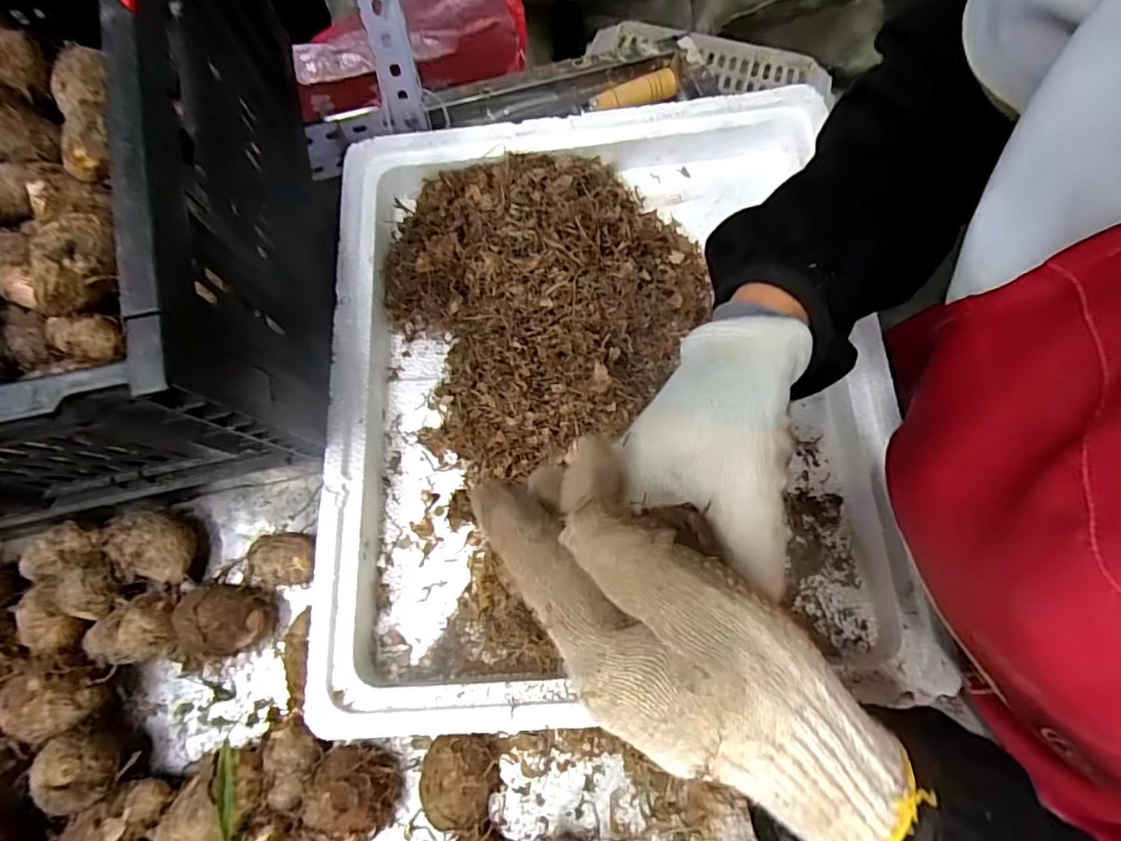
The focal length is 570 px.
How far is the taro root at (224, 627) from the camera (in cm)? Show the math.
Edge pixels: (170, 622), (277, 622)
Real size ≈ 7.1 cm
Size in pixels = 277 - 170 = 107 px
Distance from the camera = focal length · real size / size in pixels = 570 · 7.1 / 107 = 37.8 cm
